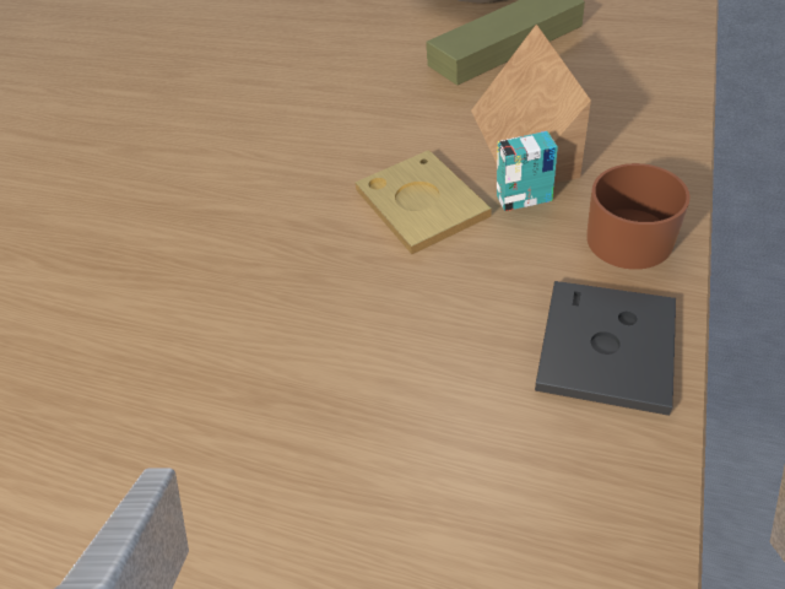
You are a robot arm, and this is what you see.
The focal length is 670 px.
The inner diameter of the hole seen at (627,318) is 0.5 inches.
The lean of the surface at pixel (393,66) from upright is 90°.
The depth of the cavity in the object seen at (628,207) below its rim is 1.6 inches.
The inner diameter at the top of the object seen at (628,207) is 2.3 inches.
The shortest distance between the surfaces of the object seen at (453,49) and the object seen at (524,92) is 1.7 inches.
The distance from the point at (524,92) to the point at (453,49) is 4.5 inches.
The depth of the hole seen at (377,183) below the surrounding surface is 0.2 inches.
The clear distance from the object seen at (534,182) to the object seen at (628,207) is 1.4 inches.
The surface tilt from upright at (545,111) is 39°.
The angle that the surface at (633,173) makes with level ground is 89°.
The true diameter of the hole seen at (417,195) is 1.4 inches.
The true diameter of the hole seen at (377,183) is 0.6 inches.
